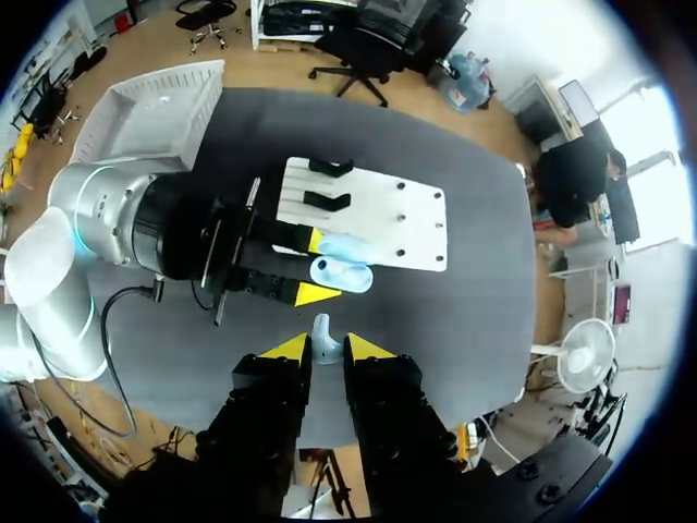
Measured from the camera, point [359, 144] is 15.5in away.
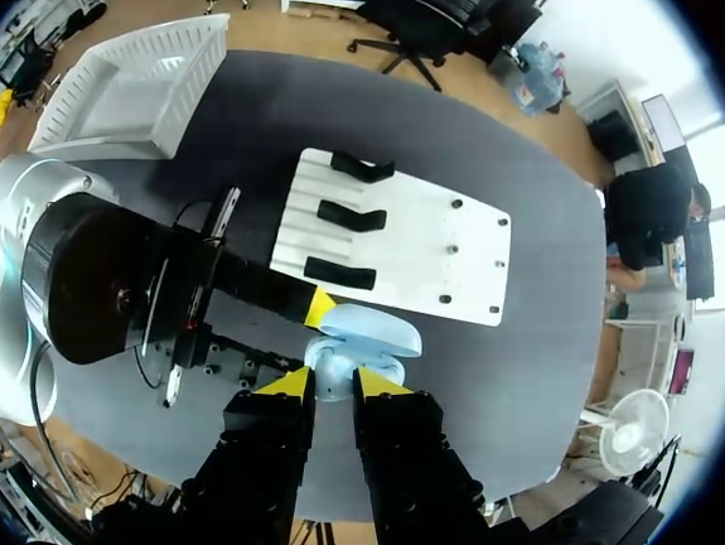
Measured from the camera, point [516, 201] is 14.0in away.
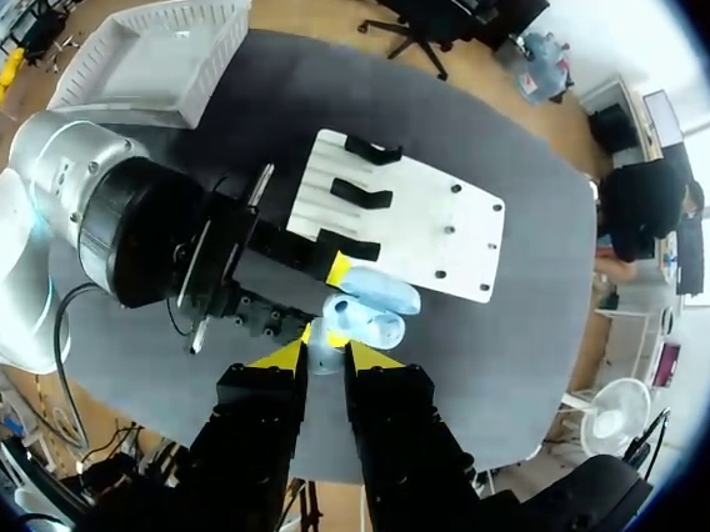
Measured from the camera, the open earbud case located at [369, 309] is 5.9in away.
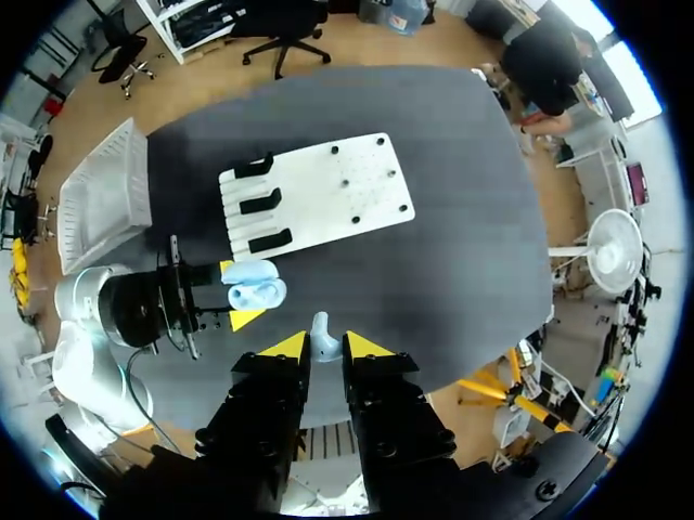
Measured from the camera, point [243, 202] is 12.5in away.
